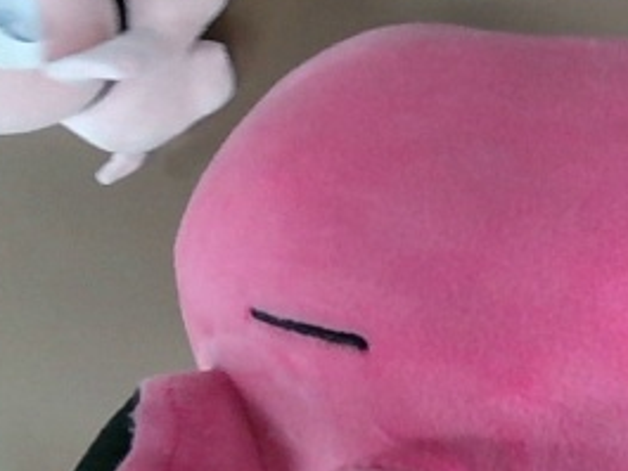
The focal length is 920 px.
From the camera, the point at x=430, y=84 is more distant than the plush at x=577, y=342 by 0.04 metres.
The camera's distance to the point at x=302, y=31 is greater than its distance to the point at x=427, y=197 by 0.33 metres.
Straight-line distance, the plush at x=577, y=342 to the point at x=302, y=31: 0.37 metres.
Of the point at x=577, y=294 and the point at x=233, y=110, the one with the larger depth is the point at x=233, y=110.
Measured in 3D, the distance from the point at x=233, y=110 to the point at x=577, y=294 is 0.40 metres.
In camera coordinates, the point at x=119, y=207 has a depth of 0.60 metres.
